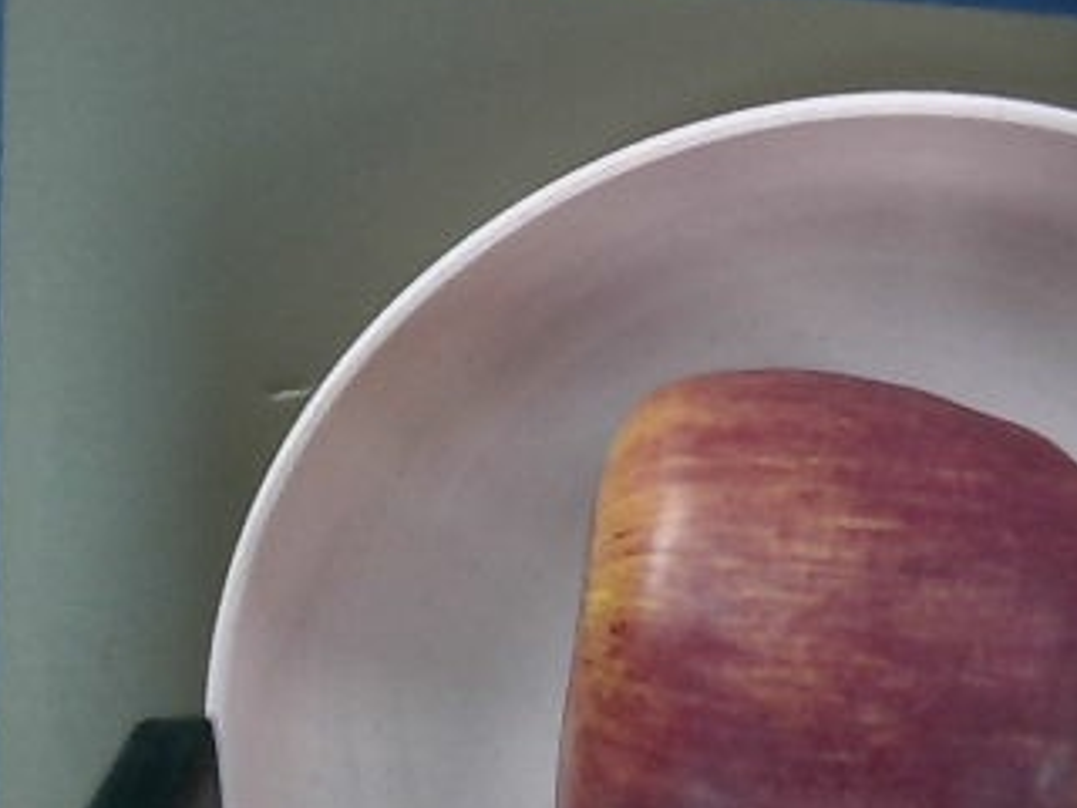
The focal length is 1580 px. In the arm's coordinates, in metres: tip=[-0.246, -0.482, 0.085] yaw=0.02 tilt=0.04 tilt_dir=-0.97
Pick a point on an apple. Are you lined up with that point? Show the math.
Apple: at (859, 658)
Going straight down, the gripper lands at: (679, 698)
Gap right in the image ≈ 0.020 m
Gap up in the image ≈ 0.005 m
Image right, in the arm's axes = (cos(yaw), sin(yaw)) = (cos(0.02), sin(0.02)) = (1.000, 0.020)
Image up, in the arm's axes = (-sin(yaw), cos(yaw)) = (-0.020, 1.000)
Move = gap right × image right + gap up × image up = 0.020 × (1.000, 0.020) + 0.005 × (-0.020, 1.000) = (0.020, 0.005) m
New position = tip + move = (-0.246, -0.482) + (0.020, 0.005) = (-0.226, -0.477) m
Distance to move = √(0.020² + 0.005²) = 0.021 m
Lined up (within 0.02 m)? 0.021 ≥ 0.02, so no
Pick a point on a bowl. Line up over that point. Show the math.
Bowl: at (1038, 264)
Going straight down, the gripper lands at: (679, 698)
Gap right in the image ≈ 0.057 m
Gap up in the image ≈ 0.037 m
Image right, in the arm's axes = (cos(yaw), sin(yaw)) = (cos(0.02), sin(0.02)) = (1.000, 0.020)
Image up, in the arm's axes = (-sin(yaw), cos(yaw)) = (-0.020, 1.000)
Move = gap right × image right + gap up × image up = 0.057 × (1.000, 0.020) + 0.037 × (-0.020, 1.000) = (0.056, 0.038) m
New position = tip + move = (-0.246, -0.482) + (0.056, 0.038) = (-0.190, -0.444) m
Distance to move = √(0.056² + 0.038²) = 0.068 m
Lined up before moving (within 0.02 m)? 0.068 ≥ 0.02, so no
